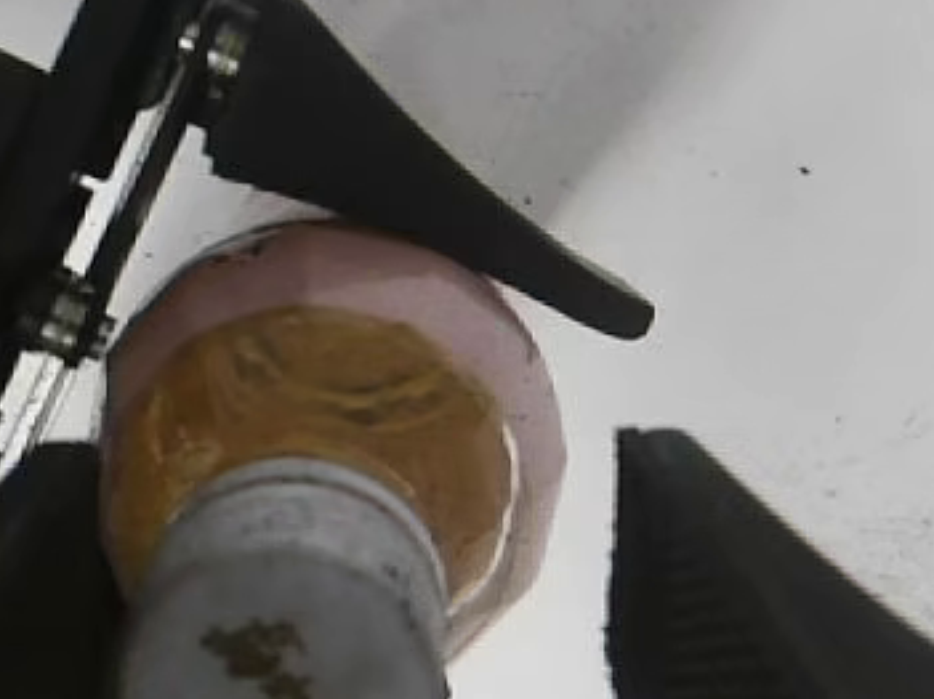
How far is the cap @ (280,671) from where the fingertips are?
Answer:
15 millimetres
